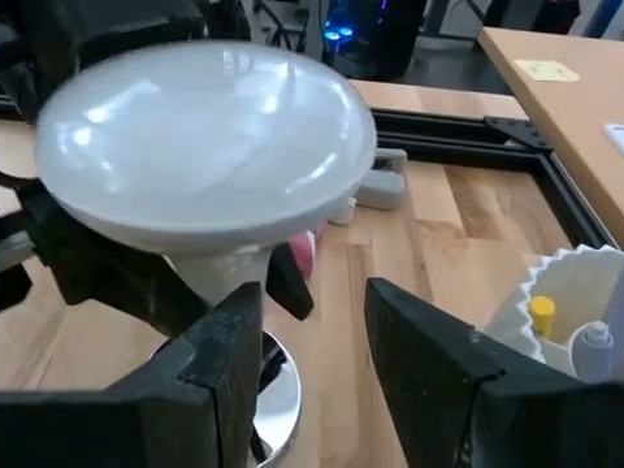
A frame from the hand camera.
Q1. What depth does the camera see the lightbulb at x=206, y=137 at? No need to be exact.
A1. About 4 in.

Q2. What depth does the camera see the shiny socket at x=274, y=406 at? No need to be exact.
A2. About 10 in.

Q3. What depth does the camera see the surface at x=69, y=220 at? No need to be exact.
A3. About 5 in.

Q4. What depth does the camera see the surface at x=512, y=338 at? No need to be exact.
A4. About 7 in.

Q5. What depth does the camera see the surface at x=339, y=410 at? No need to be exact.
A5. About 10 in.

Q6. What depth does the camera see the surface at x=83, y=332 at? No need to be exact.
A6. About 10 in.

